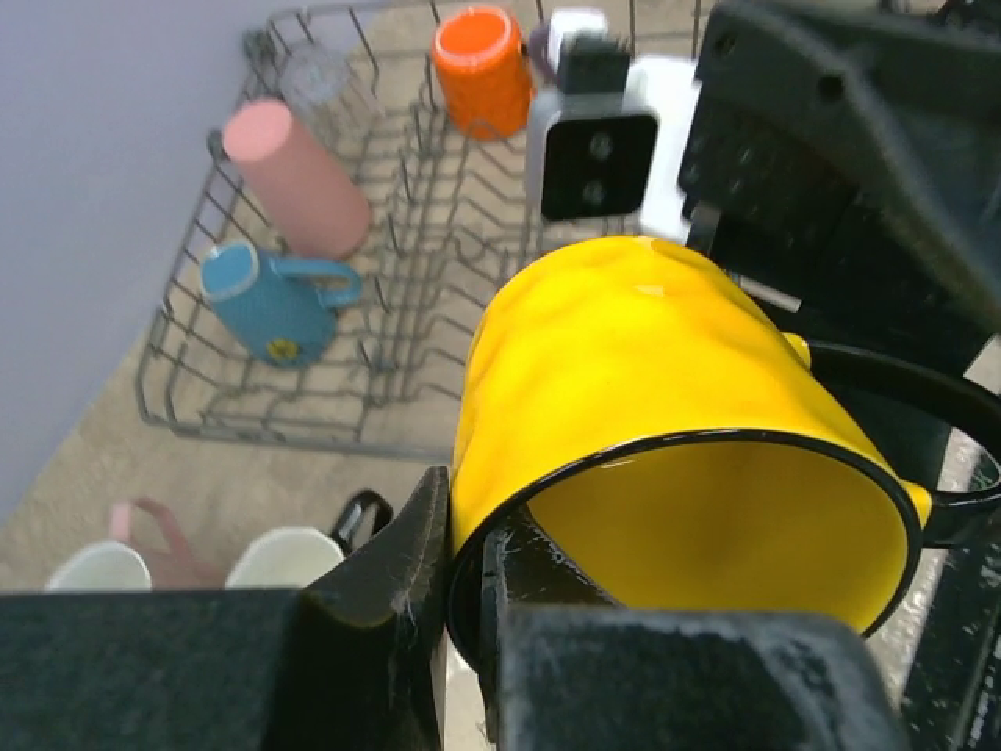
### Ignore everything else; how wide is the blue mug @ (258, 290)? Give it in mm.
112 millimetres.

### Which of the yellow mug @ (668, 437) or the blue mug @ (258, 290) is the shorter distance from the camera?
The yellow mug.

